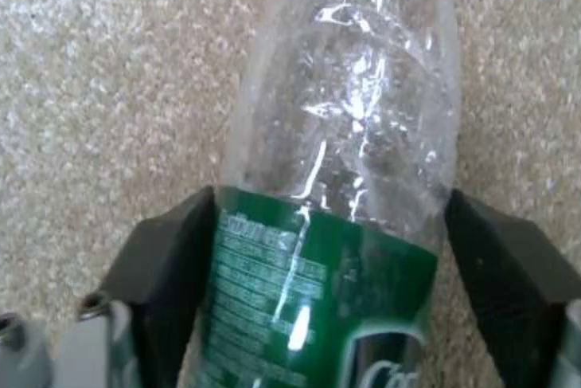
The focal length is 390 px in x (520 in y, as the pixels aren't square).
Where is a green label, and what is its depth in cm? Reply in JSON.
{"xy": [316, 318], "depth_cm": 9.2}
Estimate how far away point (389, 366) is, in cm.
9.8
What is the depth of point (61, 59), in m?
0.135
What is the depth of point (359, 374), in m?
0.094
